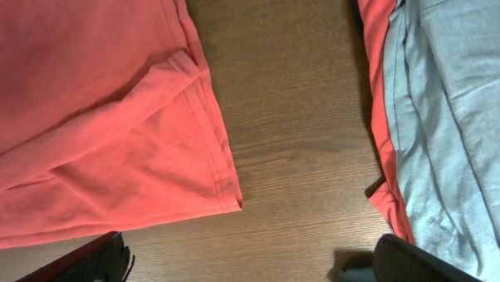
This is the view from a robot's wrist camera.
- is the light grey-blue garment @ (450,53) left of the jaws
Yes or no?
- No.
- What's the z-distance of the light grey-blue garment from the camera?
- Approximately 199 mm.
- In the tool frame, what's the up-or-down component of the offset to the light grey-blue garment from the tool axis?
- Up 53 mm.
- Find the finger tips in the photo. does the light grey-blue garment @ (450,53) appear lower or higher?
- Higher.
